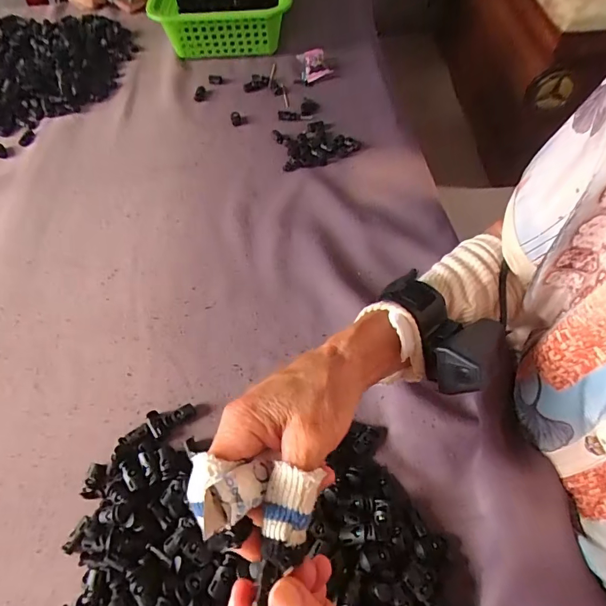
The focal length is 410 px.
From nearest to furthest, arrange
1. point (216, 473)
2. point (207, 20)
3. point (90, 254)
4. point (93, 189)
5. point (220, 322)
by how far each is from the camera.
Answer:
point (216, 473)
point (220, 322)
point (90, 254)
point (93, 189)
point (207, 20)

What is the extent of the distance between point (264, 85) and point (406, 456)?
573 mm

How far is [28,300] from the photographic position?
0.45 m

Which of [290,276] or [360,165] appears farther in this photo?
[360,165]

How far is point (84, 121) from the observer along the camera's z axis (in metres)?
0.60

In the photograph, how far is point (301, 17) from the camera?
28.87 inches

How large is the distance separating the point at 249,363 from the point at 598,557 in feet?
0.98

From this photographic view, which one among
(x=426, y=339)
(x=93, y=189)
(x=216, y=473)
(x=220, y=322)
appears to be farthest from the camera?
(x=93, y=189)

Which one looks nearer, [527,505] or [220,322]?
[527,505]

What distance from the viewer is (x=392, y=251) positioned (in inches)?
18.82

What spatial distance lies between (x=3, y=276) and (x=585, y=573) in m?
0.60

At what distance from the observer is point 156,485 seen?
331 millimetres

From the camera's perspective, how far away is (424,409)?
0.35m

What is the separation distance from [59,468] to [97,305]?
0.17 metres

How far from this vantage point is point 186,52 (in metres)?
0.69

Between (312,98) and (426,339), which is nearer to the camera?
(426,339)

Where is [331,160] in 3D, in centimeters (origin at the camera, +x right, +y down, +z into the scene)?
(3.8, -19.1, 55.5)

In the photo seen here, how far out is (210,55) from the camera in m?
0.69

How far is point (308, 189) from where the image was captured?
0.52 meters

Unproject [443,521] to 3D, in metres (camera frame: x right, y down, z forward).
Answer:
(0.113, 0.176, 0.332)

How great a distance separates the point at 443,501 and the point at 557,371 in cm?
14.1

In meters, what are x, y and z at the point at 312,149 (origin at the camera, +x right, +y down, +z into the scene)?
(0.013, -0.207, 0.555)

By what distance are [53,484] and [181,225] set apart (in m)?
0.30
